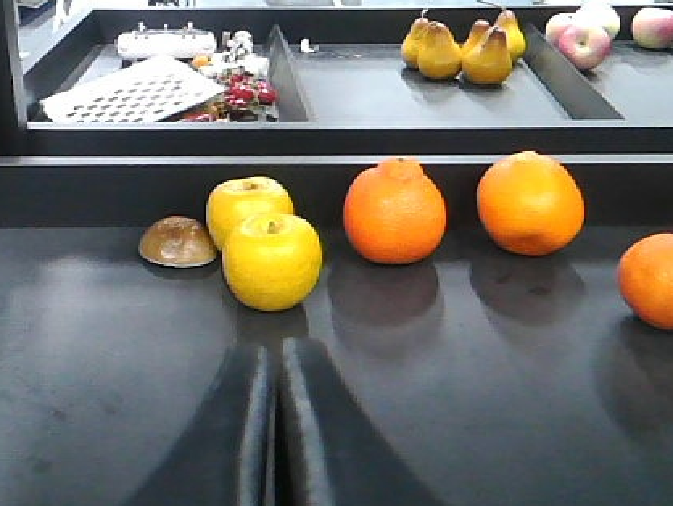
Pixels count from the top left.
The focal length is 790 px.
### Give me the depth of the point at (279,50). (Unit: cm)
129.0 cm

### In this picture, how far from the camera is the point at (292,348) (cm)?
11.1 cm

### For this photo, is the point at (253,115) or the point at (5,44) closer to the camera?
the point at (5,44)

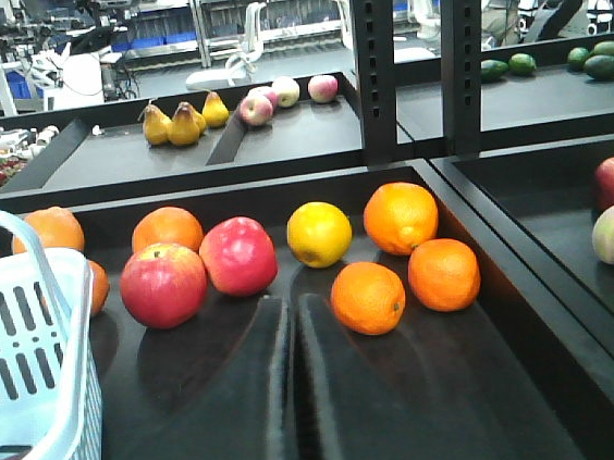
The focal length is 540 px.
### Give me the depth of the point at (87,362). (Unit: cm)
38.0 cm

### In this picture, how far from the camera is the point at (77,221) (cm)?
78.3 cm

### For this photo, is the point at (53,390) or the point at (34,175) closer to the camera?
the point at (53,390)

